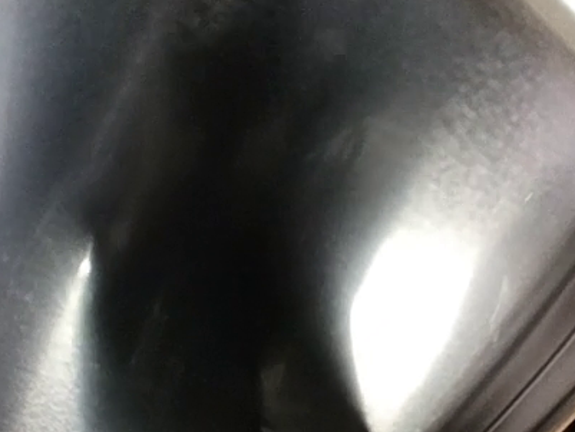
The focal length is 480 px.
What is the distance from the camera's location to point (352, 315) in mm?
73

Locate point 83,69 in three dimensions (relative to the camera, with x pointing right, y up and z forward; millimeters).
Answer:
(-26, 19, 56)

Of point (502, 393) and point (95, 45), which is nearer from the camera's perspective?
point (95, 45)

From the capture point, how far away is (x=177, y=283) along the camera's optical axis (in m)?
0.068

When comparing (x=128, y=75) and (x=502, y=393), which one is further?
(x=502, y=393)

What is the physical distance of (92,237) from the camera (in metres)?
0.064

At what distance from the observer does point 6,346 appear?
0.229ft

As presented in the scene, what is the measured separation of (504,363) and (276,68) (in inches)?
2.61

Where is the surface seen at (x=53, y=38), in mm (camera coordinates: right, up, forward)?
(-29, 23, 54)

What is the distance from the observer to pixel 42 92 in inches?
2.21

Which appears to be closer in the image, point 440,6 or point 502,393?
point 440,6

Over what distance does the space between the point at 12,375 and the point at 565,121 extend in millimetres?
99

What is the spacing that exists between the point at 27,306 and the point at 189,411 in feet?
0.107

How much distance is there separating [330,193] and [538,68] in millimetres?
35

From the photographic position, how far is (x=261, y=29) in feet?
0.184

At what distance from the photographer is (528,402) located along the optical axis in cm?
7.9

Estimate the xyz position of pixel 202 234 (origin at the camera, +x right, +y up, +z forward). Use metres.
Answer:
(-0.012, -0.002, 0.066)

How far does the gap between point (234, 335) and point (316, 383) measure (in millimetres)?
17

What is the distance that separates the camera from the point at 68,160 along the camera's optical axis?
6.0cm

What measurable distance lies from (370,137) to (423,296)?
2.8cm

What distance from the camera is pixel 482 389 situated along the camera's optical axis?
8.3 centimetres
